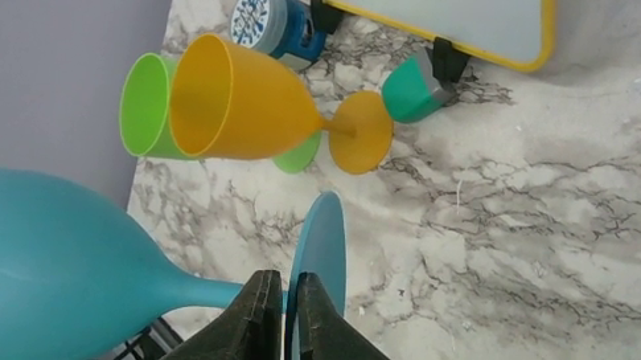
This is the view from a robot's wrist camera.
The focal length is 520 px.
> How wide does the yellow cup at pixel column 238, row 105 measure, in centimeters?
About 7.5 centimeters.
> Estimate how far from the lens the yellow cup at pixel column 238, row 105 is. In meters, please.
I'd estimate 0.330 meters.
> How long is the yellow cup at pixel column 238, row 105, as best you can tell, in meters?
Approximately 0.106 meters.
